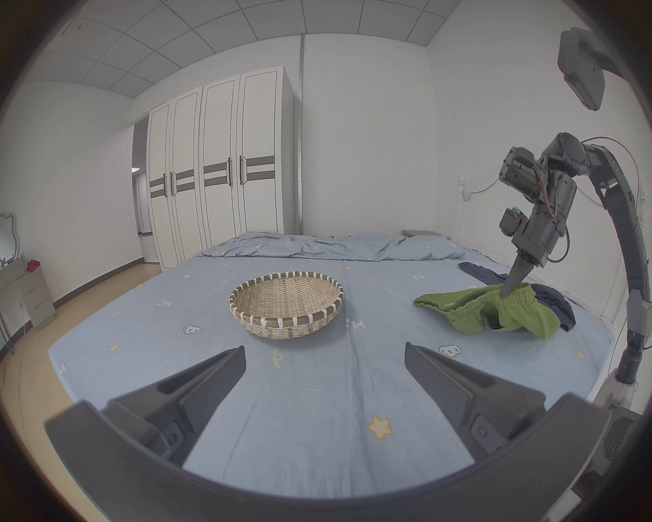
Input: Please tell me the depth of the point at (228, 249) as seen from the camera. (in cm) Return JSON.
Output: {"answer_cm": 98.2}
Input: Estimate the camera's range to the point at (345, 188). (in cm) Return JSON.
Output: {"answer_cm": 178.9}
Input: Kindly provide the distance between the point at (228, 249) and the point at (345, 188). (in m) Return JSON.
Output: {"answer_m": 1.334}
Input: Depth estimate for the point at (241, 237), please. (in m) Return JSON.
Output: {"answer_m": 1.219}
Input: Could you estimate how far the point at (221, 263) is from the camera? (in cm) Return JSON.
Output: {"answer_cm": 83.6}
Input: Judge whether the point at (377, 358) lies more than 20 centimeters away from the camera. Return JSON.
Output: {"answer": true}
